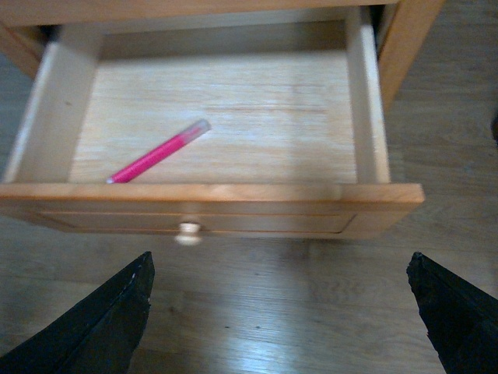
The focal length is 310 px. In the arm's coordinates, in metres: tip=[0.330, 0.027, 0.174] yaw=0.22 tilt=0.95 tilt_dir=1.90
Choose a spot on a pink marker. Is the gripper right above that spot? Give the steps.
Pink marker: at (159, 152)
Spot straight below the gripper: (290, 315)
Gap right in the picture ≈ -0.141 m
Gap up in the picture ≈ 0.164 m
Picture right, in the arm's axes = (cos(yaw), sin(yaw)) = (cos(0.22), sin(0.22)) = (0.976, 0.218)
Picture up, in the arm's axes = (-sin(yaw), cos(yaw)) = (-0.218, 0.976)
Move = gap right × picture right + gap up × picture up = -0.141 × (0.976, 0.218) + 0.164 × (-0.218, 0.976) = (-0.173, 0.129) m
New position = tip + move = (0.330, 0.027) + (-0.173, 0.129) = (0.157, 0.156) m
Length of the move = √((-0.173)² + 0.129²) = 0.216 m
Lined up (within 0.02 m)? 0.216 ≥ 0.02, so no
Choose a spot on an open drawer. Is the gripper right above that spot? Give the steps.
Open drawer: at (234, 204)
Spot straight below the gripper: (290, 315)
Gap right in the picture ≈ -0.035 m
Gap up in the picture ≈ 0.066 m
Picture right, in the arm's axes = (cos(yaw), sin(yaw)) = (cos(0.22), sin(0.22)) = (0.976, 0.218)
Picture up, in the arm's axes = (-sin(yaw), cos(yaw)) = (-0.218, 0.976)
Move = gap right × picture right + gap up × picture up = -0.035 × (0.976, 0.218) + 0.066 × (-0.218, 0.976) = (-0.049, 0.057) m
New position = tip + move = (0.330, 0.027) + (-0.049, 0.057) = (0.281, 0.084) m
Length of the move = √((-0.049)² + 0.057²) = 0.075 m
Lined up (within 0.02 m)? 0.075 ≥ 0.02, so no
